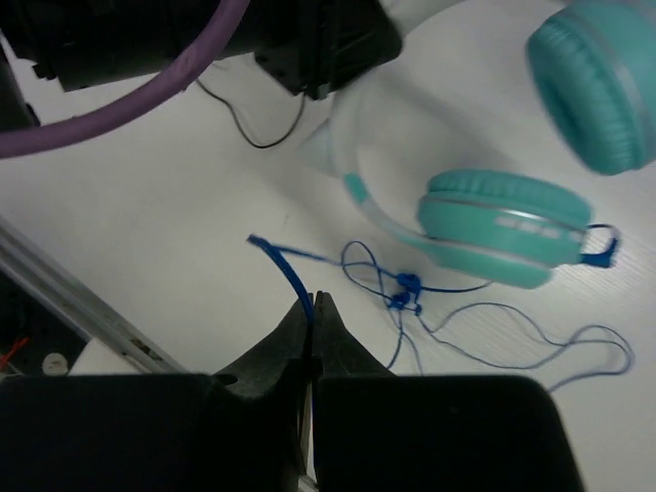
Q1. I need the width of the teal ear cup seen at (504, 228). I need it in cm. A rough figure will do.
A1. 6 centimeters wide.

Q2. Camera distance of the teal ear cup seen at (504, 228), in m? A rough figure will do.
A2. About 0.21 meters from the camera.

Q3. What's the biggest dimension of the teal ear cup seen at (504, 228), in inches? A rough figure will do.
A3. 3 inches end to end.

